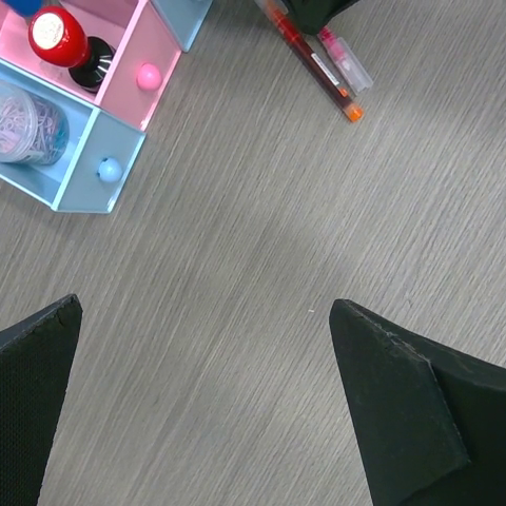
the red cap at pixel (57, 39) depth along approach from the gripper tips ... 0.199m.
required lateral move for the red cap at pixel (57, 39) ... Left.
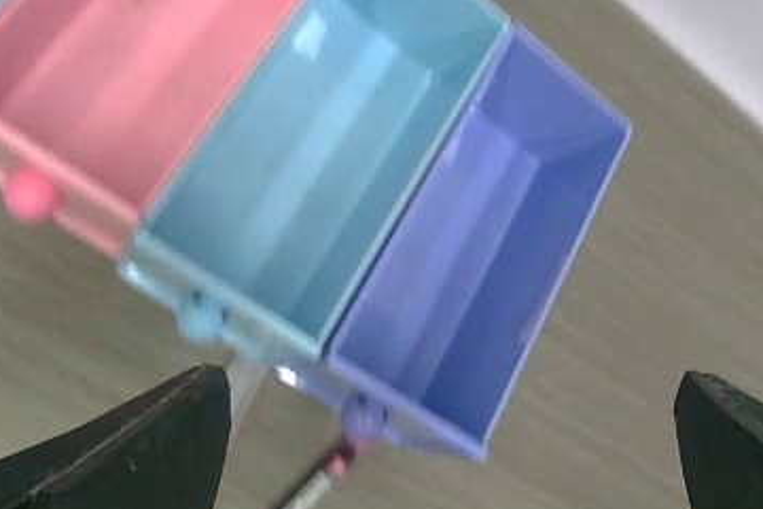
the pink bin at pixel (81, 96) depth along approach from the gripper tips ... 0.192m.
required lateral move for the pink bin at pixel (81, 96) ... Left.
